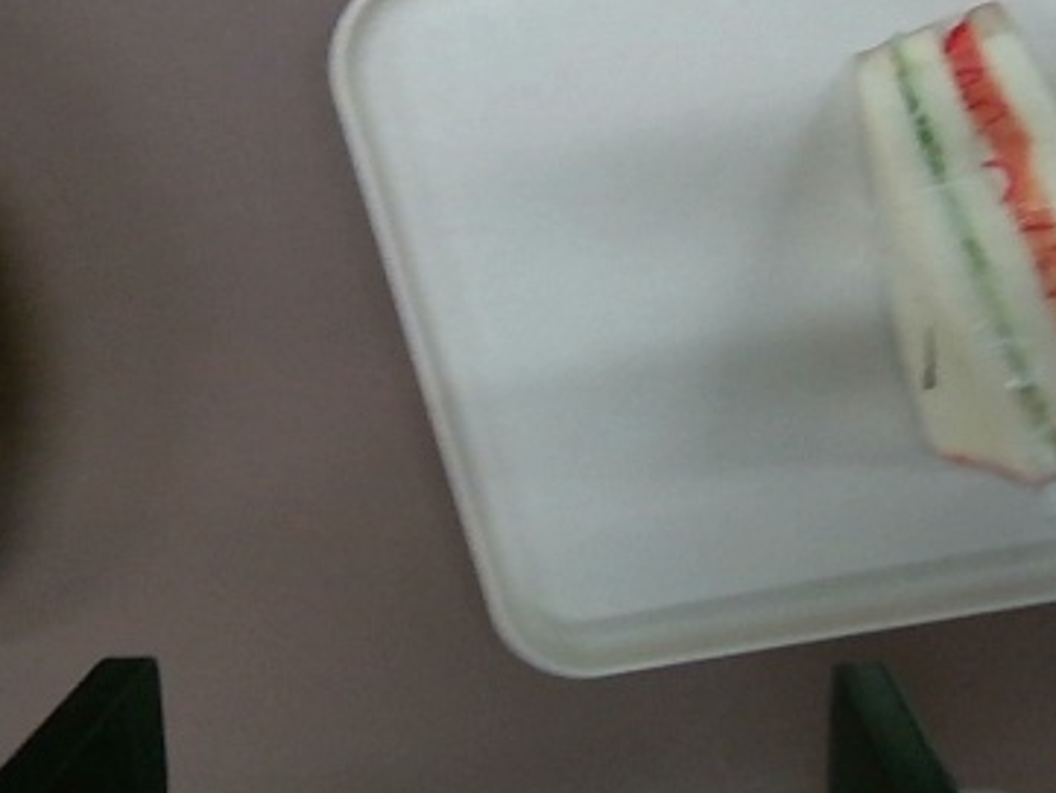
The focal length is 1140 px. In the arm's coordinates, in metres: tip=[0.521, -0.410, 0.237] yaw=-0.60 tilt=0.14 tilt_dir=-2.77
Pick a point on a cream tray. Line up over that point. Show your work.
Cream tray: pixel (612, 329)
Where the gripper would land: (604, 271)
Error right in the image: about 0.003 m
Error up in the image: about -0.021 m
Image right, in the arm's axes = (cos(yaw), sin(yaw)) = (cos(-0.60), sin(-0.60)) = (0.825, -0.565)
Image up, in the arm's axes = (-sin(yaw), cos(yaw)) = (0.565, 0.825)
Move = error right * image right + error up * image up = 0.003 * (0.825, -0.565) + (-0.021) * (0.565, 0.825) = (-0.009, -0.019) m
Goal = tip + move = (0.521, -0.410) + (-0.009, -0.019) = (0.512, -0.429) m
Length of the move = sqrt((-0.009)^2 + (-0.019)^2) = 0.021 m
Already lined up (within 0.02 m)? 0.021 >= 0.02, so no
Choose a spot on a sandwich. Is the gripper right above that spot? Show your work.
Sandwich: pixel (1007, 253)
Where the gripper would land: (604, 271)
Error right in the image: about 0.116 m
Error up in the image: about 0.023 m
Image right, in the arm's axes = (cos(yaw), sin(yaw)) = (cos(-0.60), sin(-0.60)) = (0.825, -0.565)
Image up, in the arm's axes = (-sin(yaw), cos(yaw)) = (0.565, 0.825)
Move = error right * image right + error up * image up = 0.116 * (0.825, -0.565) + 0.023 * (0.565, 0.825) = (0.109, -0.047) m
Goal = tip + move = (0.521, -0.410) + (0.109, -0.047) = (0.630, -0.457) m
Length of the move = sqrt(0.109^2 + (-0.047)^2) = 0.119 m
Lined up (within 0.02 m)? 0.119 >= 0.02, so no
